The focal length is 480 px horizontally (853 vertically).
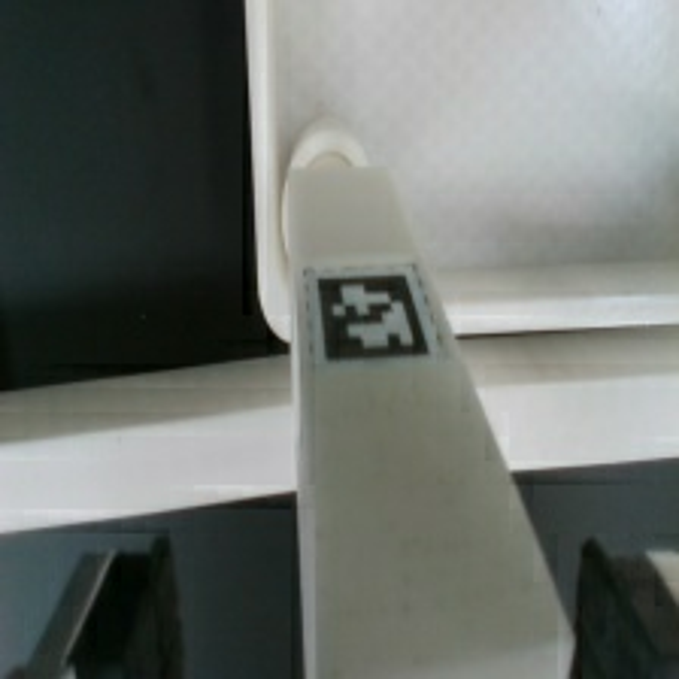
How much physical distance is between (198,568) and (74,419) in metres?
0.067

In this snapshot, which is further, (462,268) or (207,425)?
(462,268)

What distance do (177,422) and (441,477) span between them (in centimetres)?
12.6

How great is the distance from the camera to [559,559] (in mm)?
230

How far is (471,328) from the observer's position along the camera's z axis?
0.599ft

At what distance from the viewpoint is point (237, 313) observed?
0.197 metres

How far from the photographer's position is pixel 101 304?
193mm

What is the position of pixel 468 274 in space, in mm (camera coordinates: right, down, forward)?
(50, -14, 194)

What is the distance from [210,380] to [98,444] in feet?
0.135

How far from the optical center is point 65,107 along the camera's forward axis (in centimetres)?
17.8

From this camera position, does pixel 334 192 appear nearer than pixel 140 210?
Yes

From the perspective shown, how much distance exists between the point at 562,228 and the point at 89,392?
195 millimetres

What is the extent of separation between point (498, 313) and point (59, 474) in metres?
0.165

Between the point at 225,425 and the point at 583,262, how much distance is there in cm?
14.9

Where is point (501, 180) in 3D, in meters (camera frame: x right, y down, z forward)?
(0.063, -0.034, 0.191)

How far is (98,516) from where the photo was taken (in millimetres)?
178

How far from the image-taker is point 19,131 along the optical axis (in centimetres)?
17.8

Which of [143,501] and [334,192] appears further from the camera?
[143,501]

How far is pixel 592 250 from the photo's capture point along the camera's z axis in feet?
0.652

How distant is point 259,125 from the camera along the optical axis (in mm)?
155

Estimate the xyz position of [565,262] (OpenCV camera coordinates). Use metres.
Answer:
(0.092, -0.017, 0.199)
